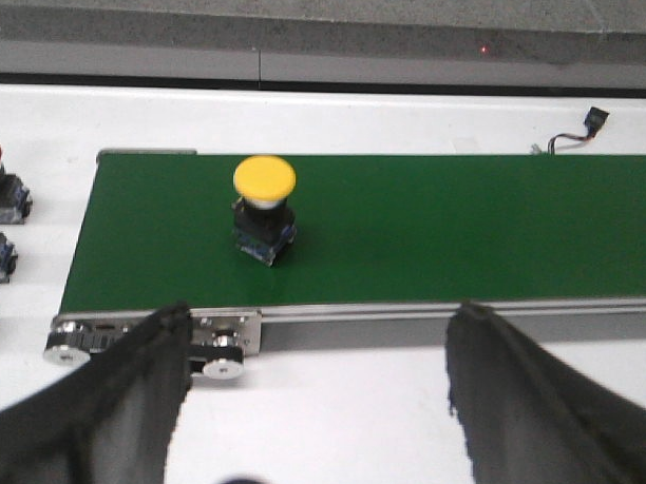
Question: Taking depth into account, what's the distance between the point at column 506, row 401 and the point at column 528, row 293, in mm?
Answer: 302 millimetres.

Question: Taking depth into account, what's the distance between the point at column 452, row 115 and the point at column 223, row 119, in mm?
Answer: 259 millimetres.

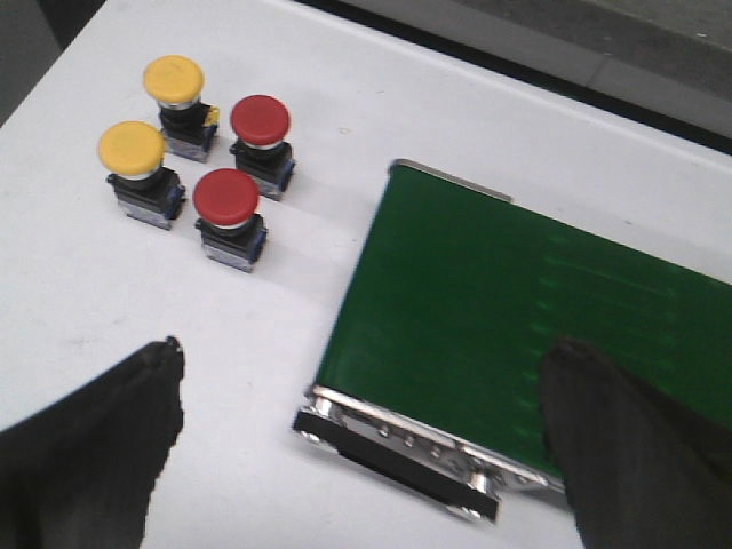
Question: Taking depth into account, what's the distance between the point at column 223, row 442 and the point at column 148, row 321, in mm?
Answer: 92 millimetres.

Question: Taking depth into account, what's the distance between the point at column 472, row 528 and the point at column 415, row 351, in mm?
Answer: 122 millimetres.

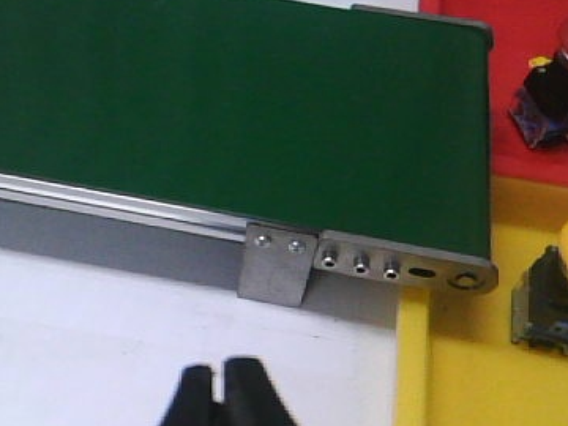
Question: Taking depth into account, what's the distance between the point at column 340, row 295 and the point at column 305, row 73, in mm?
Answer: 118 millimetres.

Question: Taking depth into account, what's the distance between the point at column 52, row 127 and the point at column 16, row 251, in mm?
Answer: 79 millimetres.

